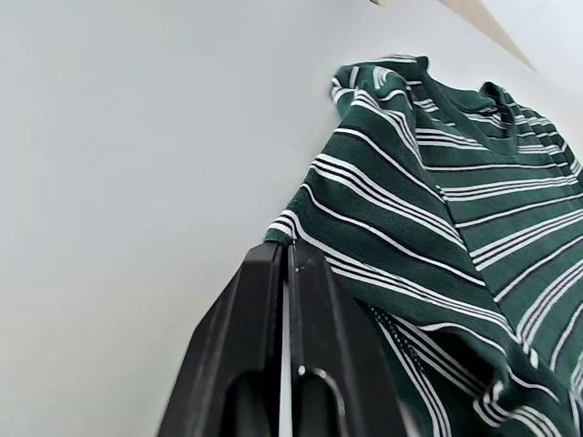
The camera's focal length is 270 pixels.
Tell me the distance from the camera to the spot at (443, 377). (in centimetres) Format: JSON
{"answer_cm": 11.6}
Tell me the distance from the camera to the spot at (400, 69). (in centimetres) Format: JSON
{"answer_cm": 21.0}
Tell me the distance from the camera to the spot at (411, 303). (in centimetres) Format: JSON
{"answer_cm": 11.7}
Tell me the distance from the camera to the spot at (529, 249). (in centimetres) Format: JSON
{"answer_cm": 20.0}
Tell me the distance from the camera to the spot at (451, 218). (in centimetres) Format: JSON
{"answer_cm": 17.7}
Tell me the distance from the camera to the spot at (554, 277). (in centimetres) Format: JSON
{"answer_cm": 19.7}
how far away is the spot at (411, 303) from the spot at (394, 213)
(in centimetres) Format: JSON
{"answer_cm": 4.2}
